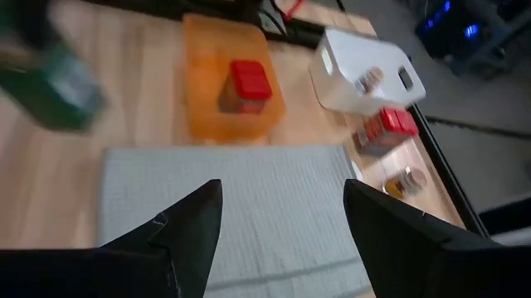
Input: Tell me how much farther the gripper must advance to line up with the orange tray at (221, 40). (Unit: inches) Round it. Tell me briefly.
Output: Roughly 16 in.
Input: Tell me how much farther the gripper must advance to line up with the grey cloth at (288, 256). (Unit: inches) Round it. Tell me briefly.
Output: Roughly 6 in.
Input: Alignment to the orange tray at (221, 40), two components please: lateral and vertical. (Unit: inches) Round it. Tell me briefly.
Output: Just 3 in to the left and 2 in up.
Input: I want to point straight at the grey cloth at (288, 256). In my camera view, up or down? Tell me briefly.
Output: It's down.
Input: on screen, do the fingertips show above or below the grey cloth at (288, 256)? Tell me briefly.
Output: The fingertips appear above the grey cloth at (288, 256) in the shot.
